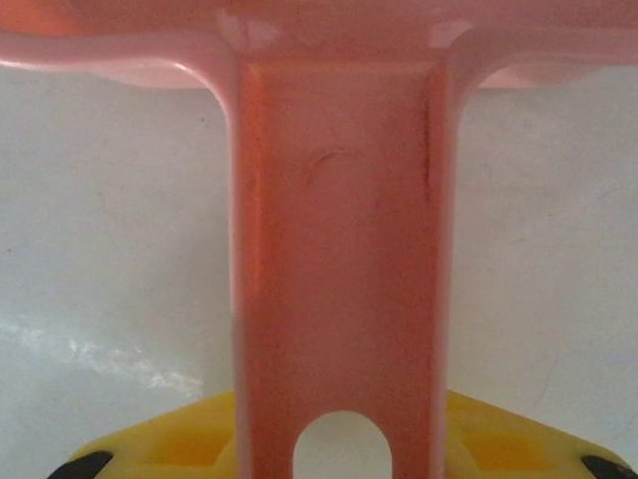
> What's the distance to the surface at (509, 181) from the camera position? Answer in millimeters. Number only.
93
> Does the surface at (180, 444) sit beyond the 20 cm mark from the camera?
No.
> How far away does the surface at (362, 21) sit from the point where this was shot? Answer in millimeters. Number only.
87
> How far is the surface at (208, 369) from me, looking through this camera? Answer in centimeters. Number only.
10.1
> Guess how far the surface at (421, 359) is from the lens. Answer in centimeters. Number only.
6.0
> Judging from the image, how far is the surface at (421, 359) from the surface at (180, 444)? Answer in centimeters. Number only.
4.0
